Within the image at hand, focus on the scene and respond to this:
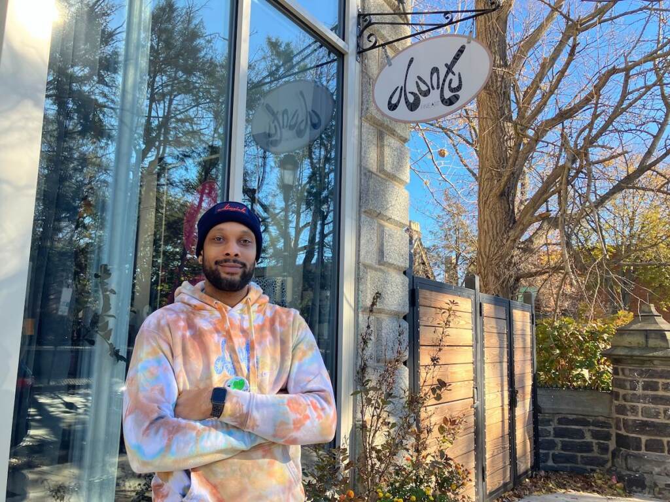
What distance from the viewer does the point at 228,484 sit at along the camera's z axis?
1.44 meters

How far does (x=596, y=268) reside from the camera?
7.12 meters

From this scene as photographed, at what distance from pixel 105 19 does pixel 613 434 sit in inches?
283

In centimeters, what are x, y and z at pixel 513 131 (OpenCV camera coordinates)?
(285, -192, 907)

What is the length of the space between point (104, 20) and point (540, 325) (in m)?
7.36

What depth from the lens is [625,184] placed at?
25.3 feet

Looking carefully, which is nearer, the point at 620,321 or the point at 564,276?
the point at 564,276

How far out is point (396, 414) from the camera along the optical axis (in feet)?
13.7

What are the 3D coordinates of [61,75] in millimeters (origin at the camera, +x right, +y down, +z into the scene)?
(-1129, -724, 2336)

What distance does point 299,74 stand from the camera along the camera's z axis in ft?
12.7

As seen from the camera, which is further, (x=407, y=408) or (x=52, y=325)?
(x=407, y=408)

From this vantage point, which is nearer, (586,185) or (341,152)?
(341,152)

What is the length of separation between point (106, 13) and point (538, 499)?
602 centimetres

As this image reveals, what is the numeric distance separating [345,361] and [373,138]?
171 centimetres

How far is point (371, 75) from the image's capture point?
4.37 m

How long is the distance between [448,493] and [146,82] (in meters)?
3.50

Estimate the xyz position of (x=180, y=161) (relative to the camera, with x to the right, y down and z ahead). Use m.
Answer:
(-0.78, -0.45, 2.84)

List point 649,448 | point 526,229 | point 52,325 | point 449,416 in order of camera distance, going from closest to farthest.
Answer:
1. point 52,325
2. point 449,416
3. point 649,448
4. point 526,229

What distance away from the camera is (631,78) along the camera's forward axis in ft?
23.3

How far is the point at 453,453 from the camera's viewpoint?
4883 millimetres

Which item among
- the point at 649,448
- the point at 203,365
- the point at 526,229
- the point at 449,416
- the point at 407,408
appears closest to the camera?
the point at 203,365

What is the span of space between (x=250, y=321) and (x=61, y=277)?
108 centimetres

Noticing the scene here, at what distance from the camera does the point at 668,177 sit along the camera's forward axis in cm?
727
